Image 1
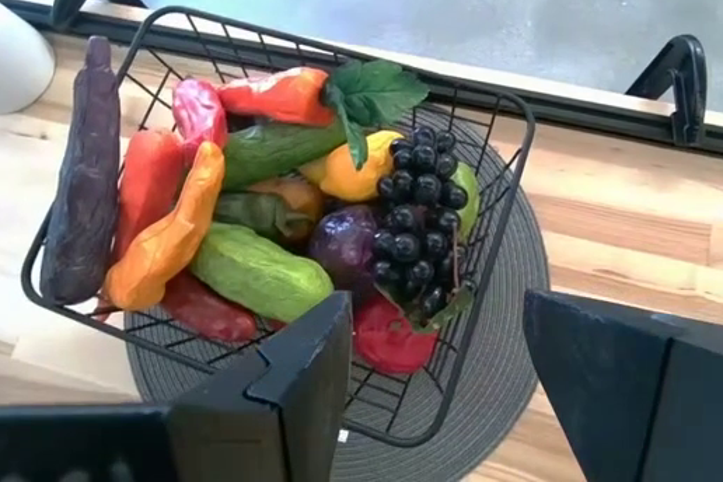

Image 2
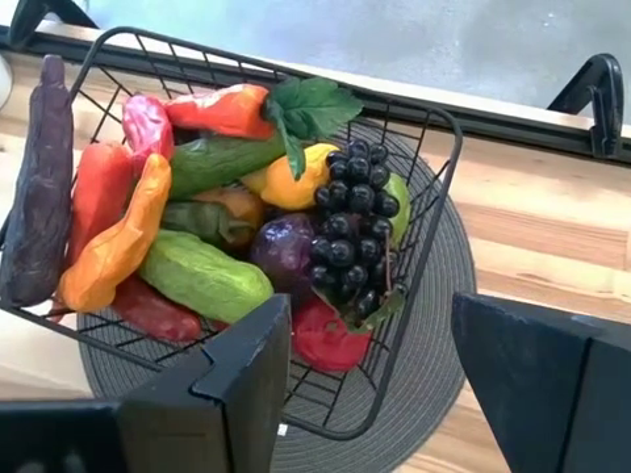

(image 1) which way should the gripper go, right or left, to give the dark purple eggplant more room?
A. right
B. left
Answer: A.
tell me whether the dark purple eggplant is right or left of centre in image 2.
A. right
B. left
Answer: B.
